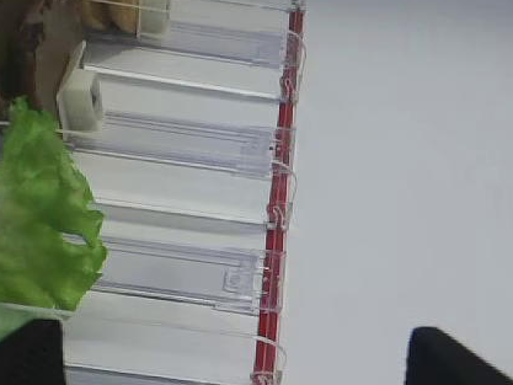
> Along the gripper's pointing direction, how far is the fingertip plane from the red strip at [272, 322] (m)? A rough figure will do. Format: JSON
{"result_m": 0.18}
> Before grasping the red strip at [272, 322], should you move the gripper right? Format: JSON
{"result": true}
